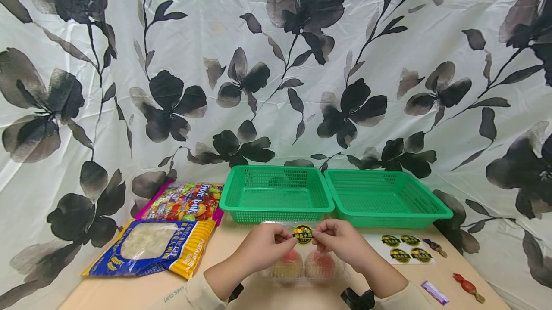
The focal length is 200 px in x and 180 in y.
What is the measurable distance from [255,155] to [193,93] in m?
0.314

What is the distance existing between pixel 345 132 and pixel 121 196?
2.389ft

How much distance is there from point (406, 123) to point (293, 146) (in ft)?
1.292

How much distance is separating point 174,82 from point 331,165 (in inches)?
24.81

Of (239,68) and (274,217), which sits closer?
(239,68)

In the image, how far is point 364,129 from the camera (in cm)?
70.5

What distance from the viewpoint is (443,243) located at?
24.27 inches

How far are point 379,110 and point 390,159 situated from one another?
24.5cm

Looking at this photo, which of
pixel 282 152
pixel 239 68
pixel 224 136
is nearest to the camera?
pixel 239 68

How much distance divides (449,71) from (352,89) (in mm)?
278

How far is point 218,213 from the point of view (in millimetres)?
667

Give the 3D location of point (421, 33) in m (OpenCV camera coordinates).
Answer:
(0.392, -0.368, 0.548)

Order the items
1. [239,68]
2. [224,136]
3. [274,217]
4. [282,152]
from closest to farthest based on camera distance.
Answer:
[239,68], [274,217], [224,136], [282,152]

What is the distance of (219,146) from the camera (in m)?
0.714

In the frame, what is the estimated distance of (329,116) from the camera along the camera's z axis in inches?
26.48

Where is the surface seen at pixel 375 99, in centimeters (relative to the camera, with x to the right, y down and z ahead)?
(31.3, -19.8, 64.3)

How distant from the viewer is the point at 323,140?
73.0cm

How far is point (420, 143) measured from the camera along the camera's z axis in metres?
0.700

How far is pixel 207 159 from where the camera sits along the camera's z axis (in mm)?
746

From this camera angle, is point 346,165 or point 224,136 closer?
point 224,136

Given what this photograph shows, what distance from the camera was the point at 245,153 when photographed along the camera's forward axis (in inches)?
29.66

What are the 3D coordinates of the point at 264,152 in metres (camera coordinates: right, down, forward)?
(-0.046, -0.010, 0.762)

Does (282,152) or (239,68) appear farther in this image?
(282,152)
